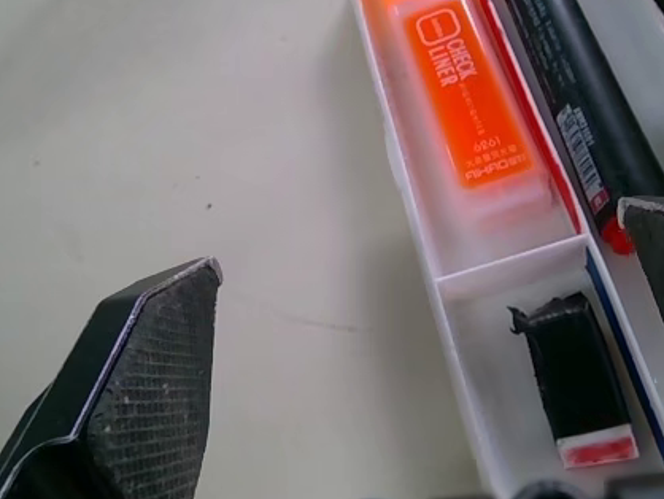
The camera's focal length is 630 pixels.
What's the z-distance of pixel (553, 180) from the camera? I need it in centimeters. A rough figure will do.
about 15 centimetres
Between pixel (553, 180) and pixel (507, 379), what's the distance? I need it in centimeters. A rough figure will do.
about 5 centimetres
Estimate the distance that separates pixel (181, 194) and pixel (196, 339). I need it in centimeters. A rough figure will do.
about 12 centimetres
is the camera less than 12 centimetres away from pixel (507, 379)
no
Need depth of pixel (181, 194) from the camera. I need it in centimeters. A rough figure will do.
about 20 centimetres
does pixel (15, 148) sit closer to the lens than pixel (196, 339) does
no
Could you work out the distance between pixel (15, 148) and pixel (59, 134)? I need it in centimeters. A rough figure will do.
about 2 centimetres
